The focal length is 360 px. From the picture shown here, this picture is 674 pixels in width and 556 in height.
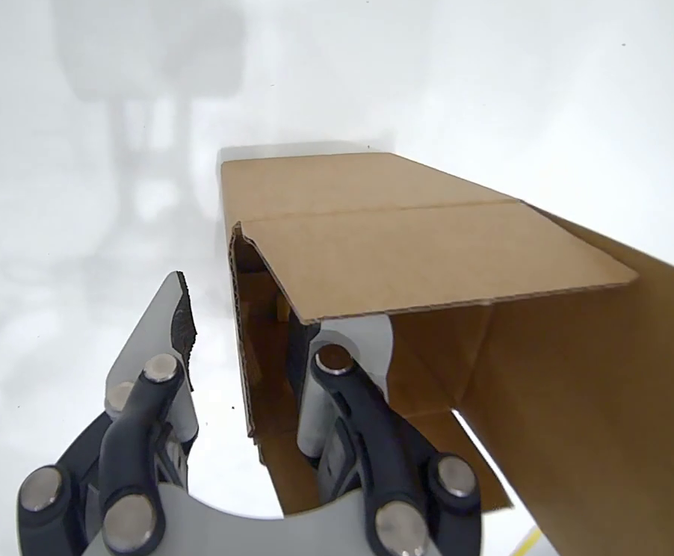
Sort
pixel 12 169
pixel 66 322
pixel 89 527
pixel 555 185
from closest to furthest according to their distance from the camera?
pixel 89 527 → pixel 12 169 → pixel 66 322 → pixel 555 185

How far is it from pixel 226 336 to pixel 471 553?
0.544 feet

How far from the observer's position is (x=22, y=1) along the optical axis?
0.109 m

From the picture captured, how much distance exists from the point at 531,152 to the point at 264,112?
144 millimetres

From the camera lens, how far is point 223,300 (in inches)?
7.52

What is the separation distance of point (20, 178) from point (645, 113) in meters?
0.325

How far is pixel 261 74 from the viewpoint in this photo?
0.149 m

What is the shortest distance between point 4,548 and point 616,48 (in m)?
0.527

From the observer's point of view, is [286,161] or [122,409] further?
[286,161]

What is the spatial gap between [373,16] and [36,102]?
14.4cm

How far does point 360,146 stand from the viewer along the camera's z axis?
176 mm

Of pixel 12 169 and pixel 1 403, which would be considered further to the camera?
pixel 1 403

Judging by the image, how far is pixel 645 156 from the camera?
23.0 cm

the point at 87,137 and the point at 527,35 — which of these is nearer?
the point at 87,137

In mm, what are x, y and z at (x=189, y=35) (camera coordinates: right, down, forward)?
(-59, -97, 134)

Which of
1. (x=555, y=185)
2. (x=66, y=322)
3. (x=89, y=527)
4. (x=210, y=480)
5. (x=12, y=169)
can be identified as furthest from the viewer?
(x=210, y=480)

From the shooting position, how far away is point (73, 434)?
0.201 meters

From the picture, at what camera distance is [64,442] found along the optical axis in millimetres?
202

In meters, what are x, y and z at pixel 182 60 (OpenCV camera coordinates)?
(-0.063, -0.089, 0.137)

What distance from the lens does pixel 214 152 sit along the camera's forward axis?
0.512 ft

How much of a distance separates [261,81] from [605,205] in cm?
21.7

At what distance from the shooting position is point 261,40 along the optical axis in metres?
0.143

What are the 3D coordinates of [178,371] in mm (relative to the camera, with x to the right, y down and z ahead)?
(-37, 22, 79)
